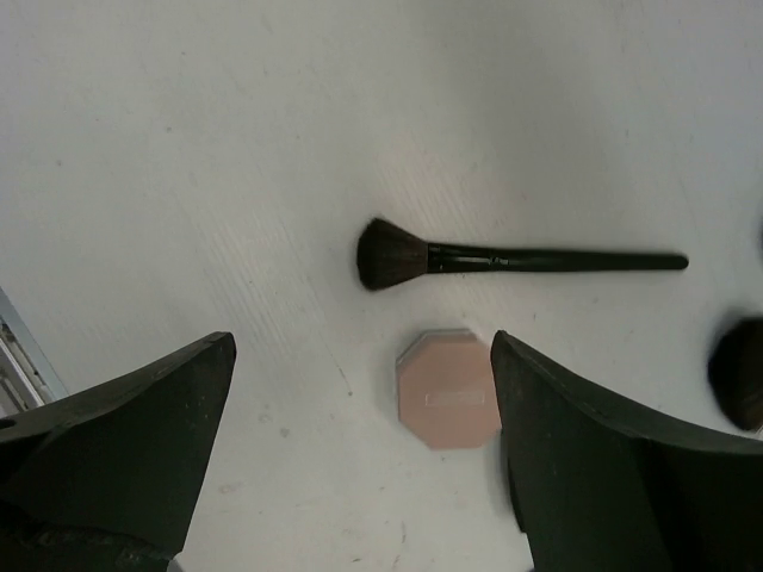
[request] A caption banner slides in from one edge of the photo. From which edge, top or bottom, must it come to cover the pink octagonal compact near (447, 386) before the slim black brush near (513, 256)?
[reply] Bottom.
[request] Pulling the slim black brush near (513, 256) to centre it in the picture: is the leading edge its left or right side?
[reply] Left.
[request] If each object's y is its pixel distance from the top edge of the image, which is nearer zero, the pink octagonal compact near (447, 386) or the slim black brush near (513, 256)?
[reply] The slim black brush.
